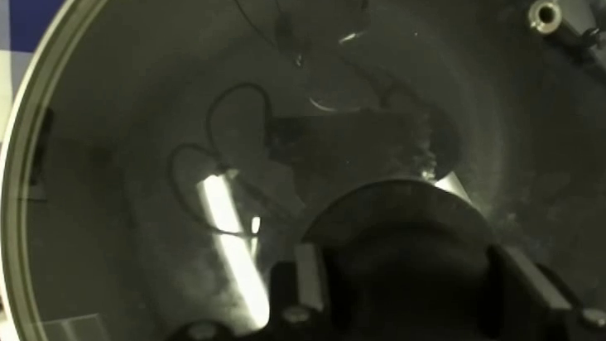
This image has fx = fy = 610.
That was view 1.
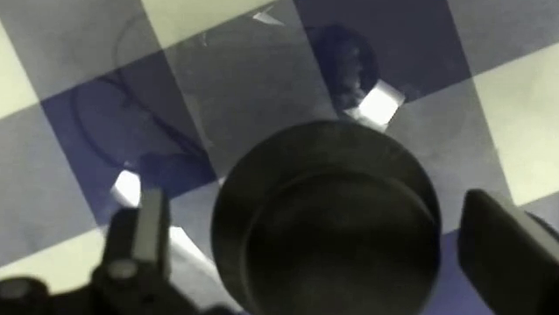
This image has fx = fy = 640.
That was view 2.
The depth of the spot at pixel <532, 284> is 14.1 cm.
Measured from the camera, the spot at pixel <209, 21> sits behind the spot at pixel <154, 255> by 6.4 cm.
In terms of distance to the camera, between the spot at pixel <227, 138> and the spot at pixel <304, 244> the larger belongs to the spot at pixel <227, 138>.
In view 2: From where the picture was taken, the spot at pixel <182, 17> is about 18.7 cm away.
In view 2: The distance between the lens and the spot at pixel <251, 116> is 19.6 cm.
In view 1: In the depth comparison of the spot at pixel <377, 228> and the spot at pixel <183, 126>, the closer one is the spot at pixel <377, 228>.
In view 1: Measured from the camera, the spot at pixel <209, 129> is 19.7 cm away.
